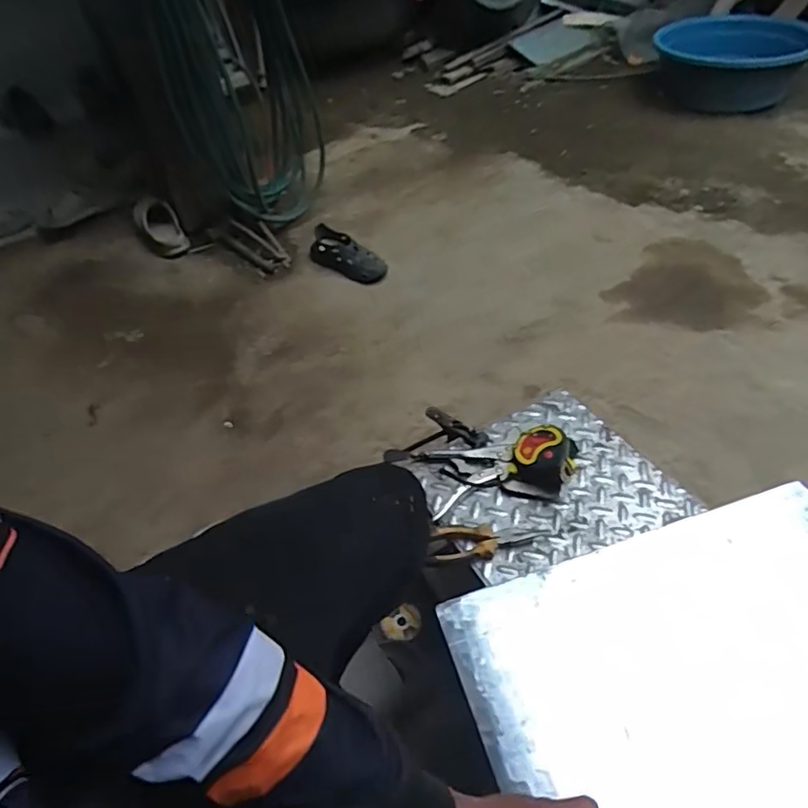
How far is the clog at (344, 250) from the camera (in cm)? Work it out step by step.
Edges: (313, 240), (386, 275)
Real size ≈ 24.2 cm
Apparent size = √((386 − 313)² + (275 − 240)²) = 81 px
Focal length ≈ 570 px
Distance = focal length × real size / apparent size = 570 × 24.2 / 81 = 170.3 cm
